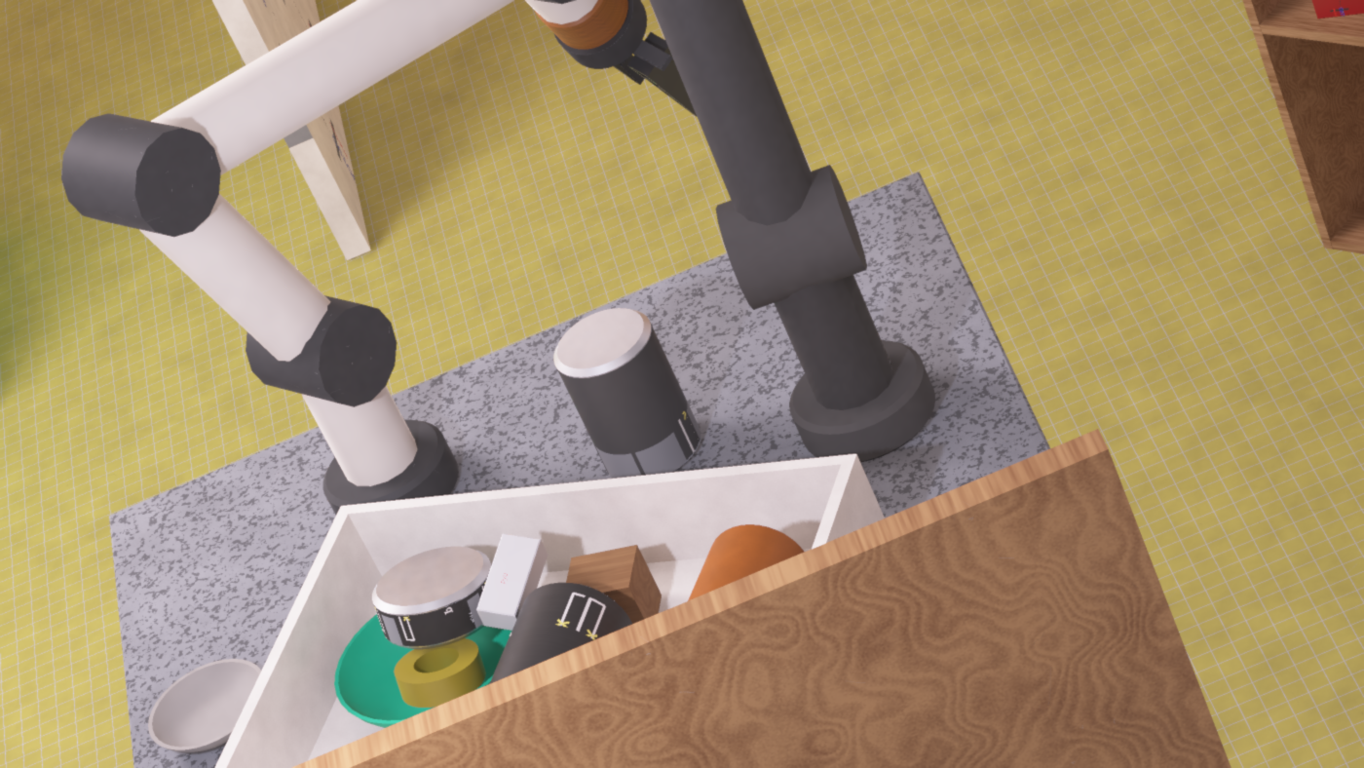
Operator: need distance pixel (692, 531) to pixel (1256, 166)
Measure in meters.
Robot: 1.88 m
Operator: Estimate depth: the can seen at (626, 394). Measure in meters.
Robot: 2.68 m
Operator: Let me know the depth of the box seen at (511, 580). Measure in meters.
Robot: 2.57 m
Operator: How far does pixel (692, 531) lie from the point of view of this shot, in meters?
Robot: 2.62 m
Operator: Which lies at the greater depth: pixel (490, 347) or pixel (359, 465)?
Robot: pixel (490, 347)
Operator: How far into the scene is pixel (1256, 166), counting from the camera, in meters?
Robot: 4.35 m
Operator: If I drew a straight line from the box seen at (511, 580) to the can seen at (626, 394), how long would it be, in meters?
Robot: 0.18 m
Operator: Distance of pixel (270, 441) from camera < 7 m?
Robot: yep
